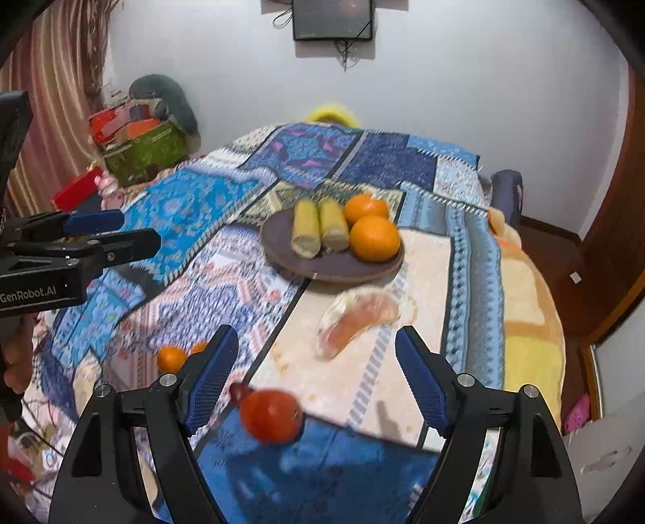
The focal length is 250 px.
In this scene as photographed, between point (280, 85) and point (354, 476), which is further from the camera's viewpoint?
point (280, 85)

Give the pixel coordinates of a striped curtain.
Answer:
[60,100]

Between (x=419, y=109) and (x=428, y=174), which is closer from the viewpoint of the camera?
(x=428, y=174)

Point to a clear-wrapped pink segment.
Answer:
[358,318]

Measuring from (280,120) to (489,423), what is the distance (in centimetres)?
152.7

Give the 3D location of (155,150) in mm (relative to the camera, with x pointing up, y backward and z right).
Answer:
(703, -1162, -961)

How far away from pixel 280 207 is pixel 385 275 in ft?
0.715

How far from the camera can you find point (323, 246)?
1.032 ft

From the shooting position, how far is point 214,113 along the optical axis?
125.9 centimetres

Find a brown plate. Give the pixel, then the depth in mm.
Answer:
(334, 265), 300 mm

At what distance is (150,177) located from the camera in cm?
97.2

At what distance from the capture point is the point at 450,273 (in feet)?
0.963

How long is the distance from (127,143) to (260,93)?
0.834 m

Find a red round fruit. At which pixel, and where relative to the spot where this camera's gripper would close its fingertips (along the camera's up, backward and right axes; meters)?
(272, 415), offset (-0.068, -0.022, -0.031)

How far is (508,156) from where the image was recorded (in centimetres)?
103.1

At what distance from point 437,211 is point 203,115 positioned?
1.542m

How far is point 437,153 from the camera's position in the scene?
19.77 inches

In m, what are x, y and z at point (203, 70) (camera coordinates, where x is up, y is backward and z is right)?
(1.196, -1.047, -0.677)

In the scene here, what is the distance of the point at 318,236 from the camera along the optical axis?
29.7 centimetres

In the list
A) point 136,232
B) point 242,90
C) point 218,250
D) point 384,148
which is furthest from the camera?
point 242,90

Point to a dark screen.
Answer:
[332, 17]

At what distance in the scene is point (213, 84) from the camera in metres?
1.114
